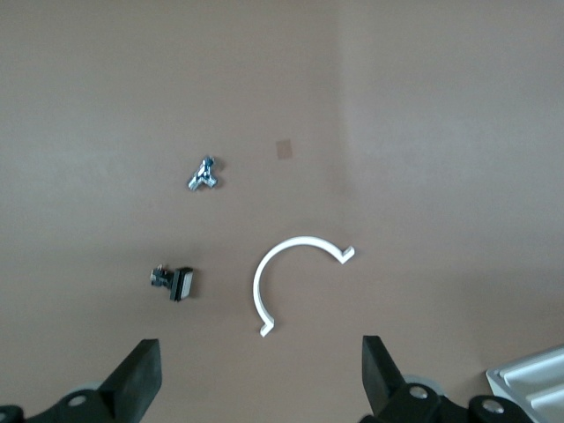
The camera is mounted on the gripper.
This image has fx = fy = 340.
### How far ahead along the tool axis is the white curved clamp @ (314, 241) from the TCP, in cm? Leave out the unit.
37.6

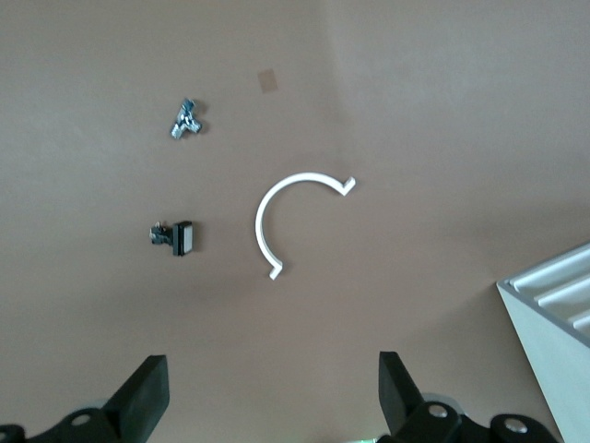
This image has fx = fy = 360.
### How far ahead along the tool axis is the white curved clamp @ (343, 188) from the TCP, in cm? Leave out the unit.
37.9

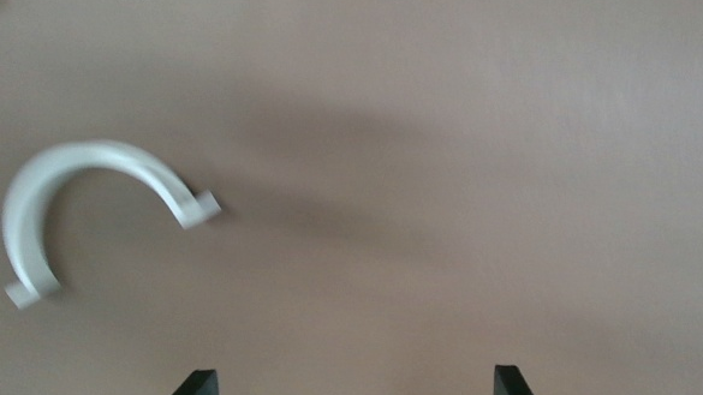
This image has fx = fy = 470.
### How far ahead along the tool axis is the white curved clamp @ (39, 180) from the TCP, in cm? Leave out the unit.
22.7

